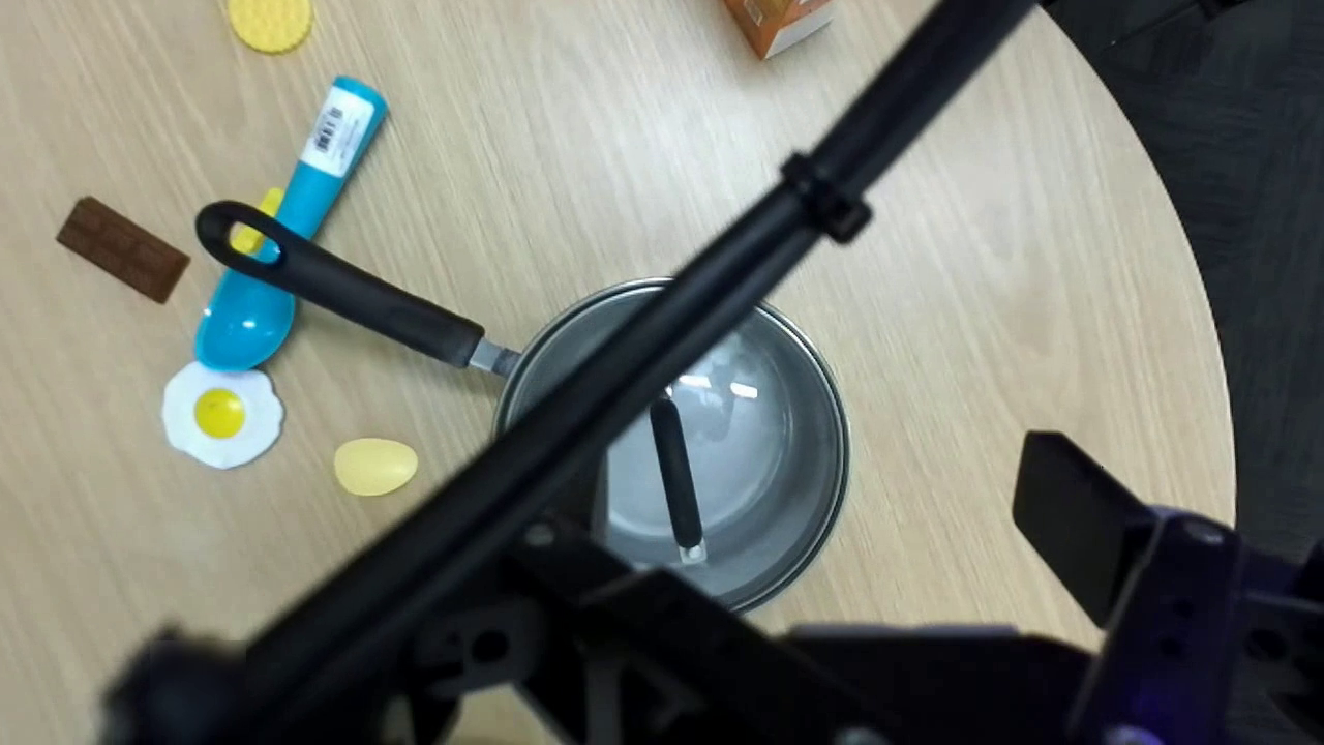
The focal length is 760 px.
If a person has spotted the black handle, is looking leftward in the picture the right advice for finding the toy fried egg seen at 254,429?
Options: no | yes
yes
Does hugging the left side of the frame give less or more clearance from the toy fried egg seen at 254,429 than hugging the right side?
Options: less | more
less
